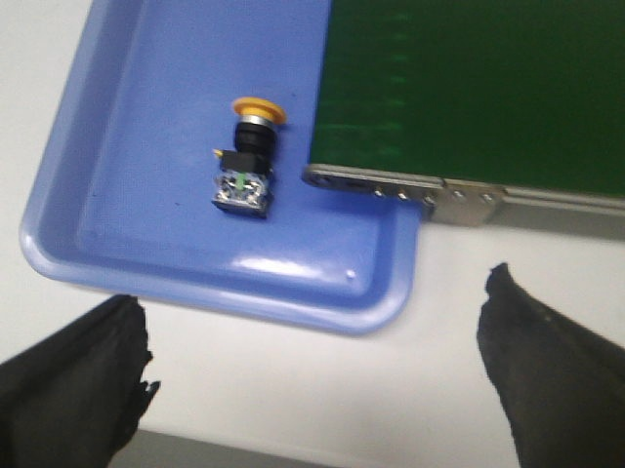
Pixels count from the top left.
Seen from the camera, of the point at (7, 274) and the point at (471, 425) the further one is the point at (7, 274).
In this image, the depth of the point at (41, 94) is roughly 391 millimeters.
The distance between the lens and the point at (493, 404) is 294 millimeters.
In camera coordinates, the point at (204, 414) has a depth of 306 millimeters.
The vector from the point at (41, 94) to the point at (204, 414) has a length of 284 millimeters.
The depth of the point at (204, 312) is 326 millimeters.
